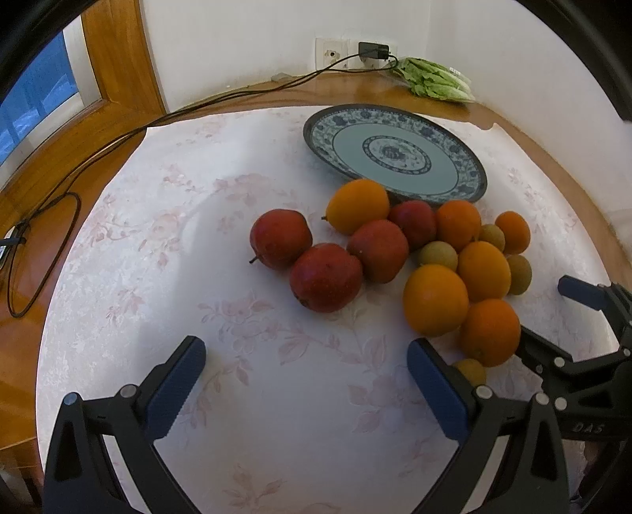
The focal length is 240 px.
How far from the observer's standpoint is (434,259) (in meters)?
0.12

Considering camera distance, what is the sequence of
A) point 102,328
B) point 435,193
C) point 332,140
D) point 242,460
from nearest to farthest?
point 242,460 < point 102,328 < point 435,193 < point 332,140

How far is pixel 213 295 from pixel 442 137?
0.27 metres

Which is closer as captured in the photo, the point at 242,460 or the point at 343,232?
the point at 242,460

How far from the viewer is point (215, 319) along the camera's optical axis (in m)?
0.12

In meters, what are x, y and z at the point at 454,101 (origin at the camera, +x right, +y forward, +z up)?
(0.313, 0.343, 0.356)

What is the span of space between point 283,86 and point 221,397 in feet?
1.51

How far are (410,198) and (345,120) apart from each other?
0.462 ft

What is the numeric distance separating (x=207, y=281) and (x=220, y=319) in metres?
0.03

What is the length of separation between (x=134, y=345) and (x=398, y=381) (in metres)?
0.14

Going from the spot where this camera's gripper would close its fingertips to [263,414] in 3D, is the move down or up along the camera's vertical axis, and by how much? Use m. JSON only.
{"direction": "down", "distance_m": 0.031}

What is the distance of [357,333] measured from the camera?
11.5 cm

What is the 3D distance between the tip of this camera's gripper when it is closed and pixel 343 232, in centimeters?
6.2

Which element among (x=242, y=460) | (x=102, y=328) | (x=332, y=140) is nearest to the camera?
(x=242, y=460)

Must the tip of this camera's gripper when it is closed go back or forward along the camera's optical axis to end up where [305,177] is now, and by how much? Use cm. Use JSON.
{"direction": "forward", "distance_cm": 4.7}

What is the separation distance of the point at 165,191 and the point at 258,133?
11.7 centimetres

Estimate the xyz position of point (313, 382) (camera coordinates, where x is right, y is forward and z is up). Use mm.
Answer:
(4, 103, -52)

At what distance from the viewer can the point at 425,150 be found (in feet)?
0.66

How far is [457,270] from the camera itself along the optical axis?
4.55 inches

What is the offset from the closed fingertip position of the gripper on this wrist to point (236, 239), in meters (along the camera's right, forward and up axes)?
(-0.043, 0.015, 0.054)

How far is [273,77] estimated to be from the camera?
1.227 feet

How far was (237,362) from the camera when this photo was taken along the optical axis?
0.11 meters

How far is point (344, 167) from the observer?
0.569 feet

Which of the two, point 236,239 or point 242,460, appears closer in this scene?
point 242,460

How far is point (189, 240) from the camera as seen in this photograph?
0.15 metres

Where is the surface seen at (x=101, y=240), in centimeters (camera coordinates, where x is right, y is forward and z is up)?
(-17.1, 14.9, 2.5)

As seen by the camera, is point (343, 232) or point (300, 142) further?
point (300, 142)
